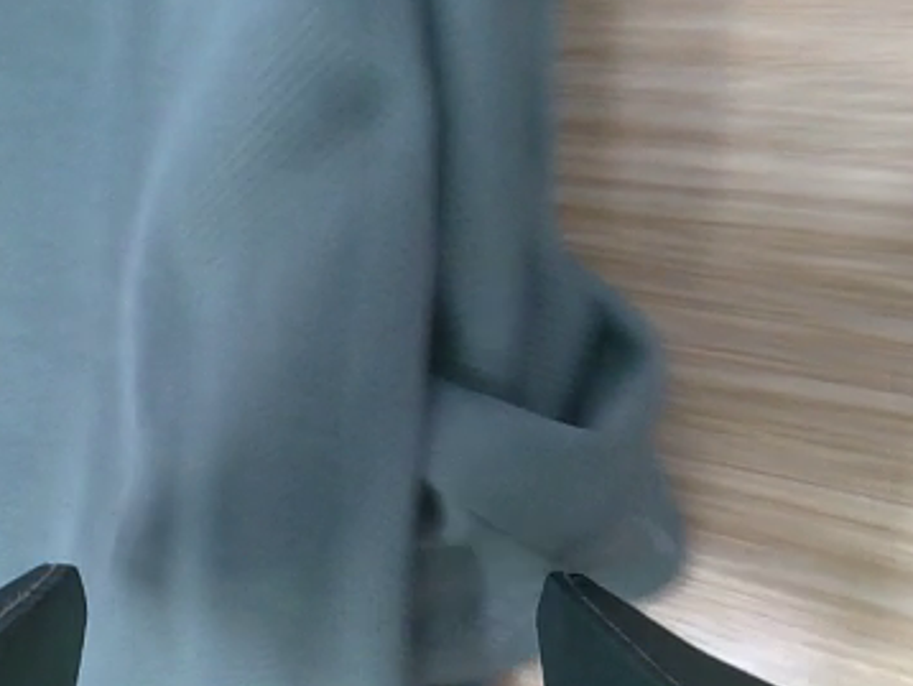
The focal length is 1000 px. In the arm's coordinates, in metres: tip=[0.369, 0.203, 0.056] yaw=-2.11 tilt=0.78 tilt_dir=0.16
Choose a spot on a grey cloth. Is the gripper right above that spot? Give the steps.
Grey cloth: pixel (77, 212)
Going straight down, the gripper lands at: (303, 593)
Error right in the picture ≈ -0.048 m
Error up in the picture ≈ 0.053 m
Picture right, in the arm's axes = (cos(yaw), sin(yaw)) = (cos(-2.11), sin(-2.11)) = (-0.513, -0.858)
Picture up, in the arm's axes = (-sin(yaw), cos(yaw)) = (0.858, -0.513)
Move = error right * picture right + error up * picture up = -0.048 * (-0.513, -0.858) + 0.053 * (0.858, -0.513) = (0.070, 0.014) m
New position = tip + move = (0.369, 0.203) + (0.070, 0.014) = (0.439, 0.217) m
Length of the move = sqrt(0.070^2 + 0.014^2) = 0.071 m
Lined up (within 0.02 m)? 0.071 >= 0.02, so no
